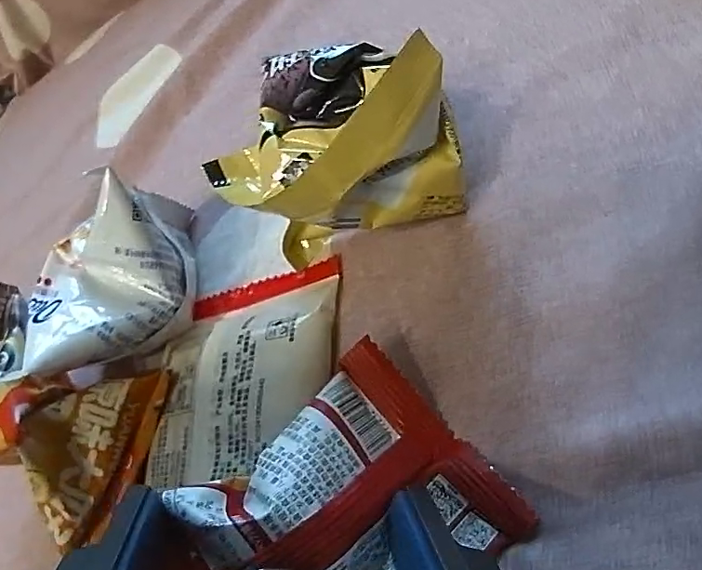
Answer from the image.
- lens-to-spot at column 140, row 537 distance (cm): 9.0
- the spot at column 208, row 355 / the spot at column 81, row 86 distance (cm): 29.8
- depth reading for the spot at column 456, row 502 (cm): 11.4
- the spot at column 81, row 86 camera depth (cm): 37.0
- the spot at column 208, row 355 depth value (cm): 17.7
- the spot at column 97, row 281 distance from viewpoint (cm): 16.5
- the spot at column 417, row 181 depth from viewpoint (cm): 14.6
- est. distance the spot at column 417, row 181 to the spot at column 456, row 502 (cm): 7.9
